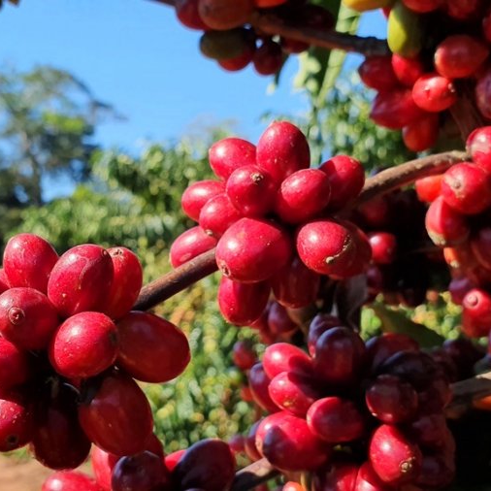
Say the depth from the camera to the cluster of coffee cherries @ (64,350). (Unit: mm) ~198 mm.
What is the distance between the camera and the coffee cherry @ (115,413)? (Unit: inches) ~7.9 in.
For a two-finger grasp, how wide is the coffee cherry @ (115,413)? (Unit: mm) ~12 mm.
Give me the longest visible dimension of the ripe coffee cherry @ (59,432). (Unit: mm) ~15 mm.
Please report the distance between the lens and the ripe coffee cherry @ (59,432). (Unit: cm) ~20.9 cm.
